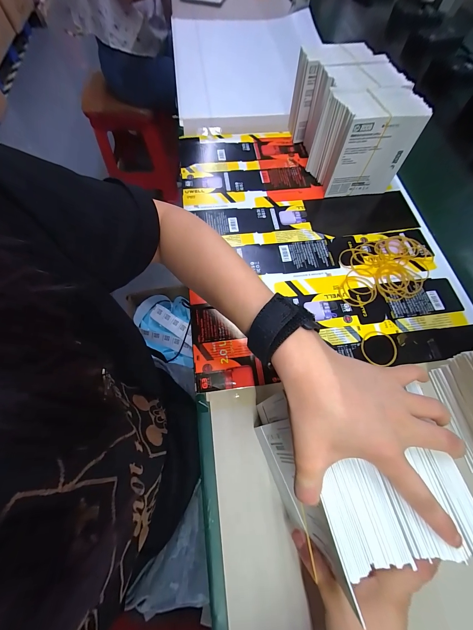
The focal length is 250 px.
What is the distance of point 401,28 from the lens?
0.865 metres

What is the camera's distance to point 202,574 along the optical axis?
0.337m

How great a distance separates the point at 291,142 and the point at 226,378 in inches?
19.27

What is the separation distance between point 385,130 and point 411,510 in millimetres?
445

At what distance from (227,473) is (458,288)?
1.346 feet

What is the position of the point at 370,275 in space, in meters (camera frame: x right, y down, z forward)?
(0.202, -0.060, 0.381)

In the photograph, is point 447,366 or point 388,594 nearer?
point 388,594

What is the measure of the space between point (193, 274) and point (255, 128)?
0.465 m

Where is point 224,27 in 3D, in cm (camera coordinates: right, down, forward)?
(-3.6, -86.9, 76.2)

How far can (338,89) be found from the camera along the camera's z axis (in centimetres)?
36.4

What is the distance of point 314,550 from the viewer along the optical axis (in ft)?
0.698

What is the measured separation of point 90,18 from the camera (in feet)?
3.075

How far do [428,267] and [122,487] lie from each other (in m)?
0.476

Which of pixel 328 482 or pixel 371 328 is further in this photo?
pixel 371 328

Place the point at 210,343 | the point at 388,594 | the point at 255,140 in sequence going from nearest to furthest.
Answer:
1. the point at 388,594
2. the point at 210,343
3. the point at 255,140

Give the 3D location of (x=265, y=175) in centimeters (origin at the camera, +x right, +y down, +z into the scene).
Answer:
(5.4, -25.7, 46.7)

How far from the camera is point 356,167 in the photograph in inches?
15.84

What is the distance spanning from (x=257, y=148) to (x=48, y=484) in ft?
1.908

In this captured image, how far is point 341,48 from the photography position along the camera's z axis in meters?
0.445

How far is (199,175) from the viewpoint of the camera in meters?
0.469

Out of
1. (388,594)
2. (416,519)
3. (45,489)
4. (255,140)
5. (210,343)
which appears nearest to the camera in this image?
(45,489)

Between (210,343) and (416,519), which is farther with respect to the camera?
(210,343)

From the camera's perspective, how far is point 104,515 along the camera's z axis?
17.2cm
